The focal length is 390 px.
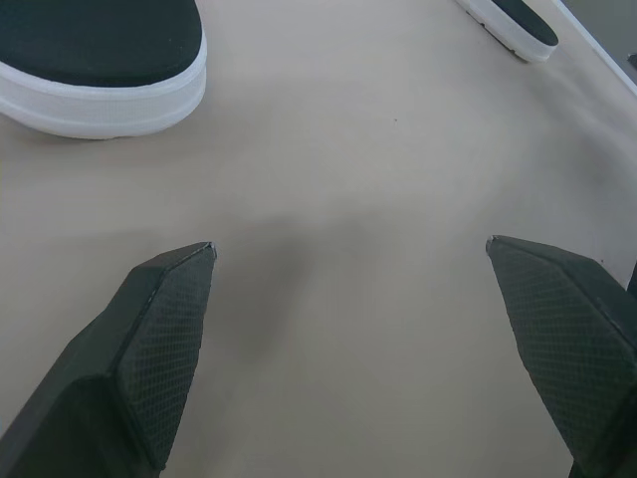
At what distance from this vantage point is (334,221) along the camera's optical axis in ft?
0.56

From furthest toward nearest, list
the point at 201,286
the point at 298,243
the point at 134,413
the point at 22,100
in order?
the point at 298,243 → the point at 22,100 → the point at 201,286 → the point at 134,413

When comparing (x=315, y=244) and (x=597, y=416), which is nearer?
(x=597, y=416)

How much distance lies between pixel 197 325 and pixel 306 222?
0.272ft

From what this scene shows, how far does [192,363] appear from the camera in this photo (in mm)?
82

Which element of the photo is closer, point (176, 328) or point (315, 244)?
point (176, 328)

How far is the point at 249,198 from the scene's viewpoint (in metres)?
0.15

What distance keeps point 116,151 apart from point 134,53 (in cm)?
3.4

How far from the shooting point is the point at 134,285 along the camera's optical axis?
69 millimetres

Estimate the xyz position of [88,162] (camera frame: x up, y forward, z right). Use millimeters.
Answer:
(25, 129, -77)

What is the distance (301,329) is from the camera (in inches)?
5.29

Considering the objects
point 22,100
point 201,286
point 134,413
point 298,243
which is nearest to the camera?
point 134,413

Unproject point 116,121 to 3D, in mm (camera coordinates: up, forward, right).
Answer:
(39, 129, -68)

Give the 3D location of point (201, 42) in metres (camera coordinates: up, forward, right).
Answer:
(0.079, 0.156, -0.047)

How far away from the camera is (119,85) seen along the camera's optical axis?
0.412ft

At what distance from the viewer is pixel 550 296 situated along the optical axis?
74mm

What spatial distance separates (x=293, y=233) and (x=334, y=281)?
25 mm

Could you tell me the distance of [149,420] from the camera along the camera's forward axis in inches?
2.44

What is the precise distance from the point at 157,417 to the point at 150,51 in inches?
4.91

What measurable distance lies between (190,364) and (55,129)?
9.3 cm

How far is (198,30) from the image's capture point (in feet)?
0.52

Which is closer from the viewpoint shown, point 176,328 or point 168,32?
point 176,328
